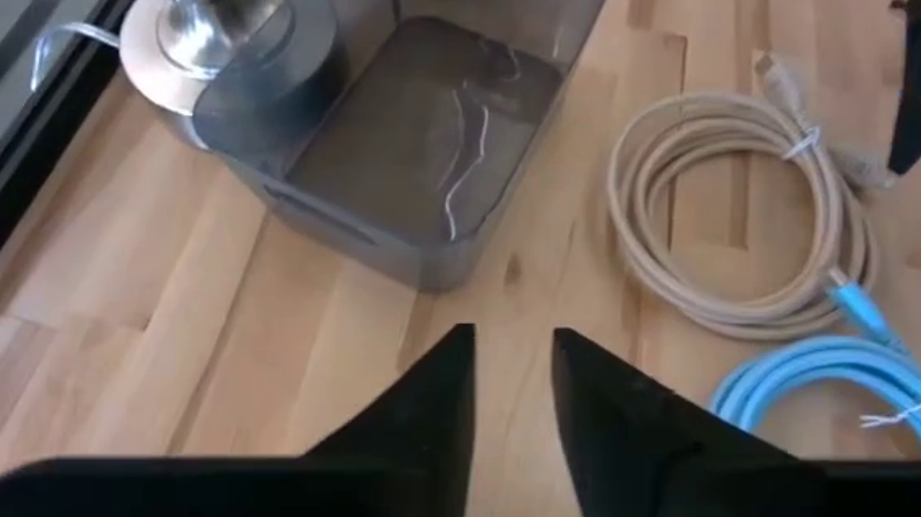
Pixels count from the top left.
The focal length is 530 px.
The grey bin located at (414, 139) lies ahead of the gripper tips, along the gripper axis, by 9.1 in.
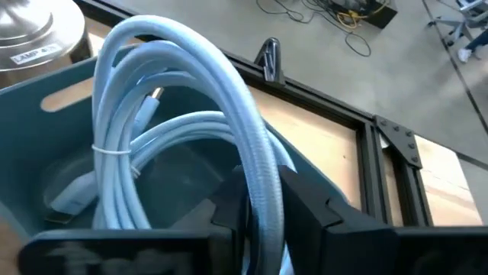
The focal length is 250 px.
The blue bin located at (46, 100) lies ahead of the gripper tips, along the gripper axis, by 2.3 in.
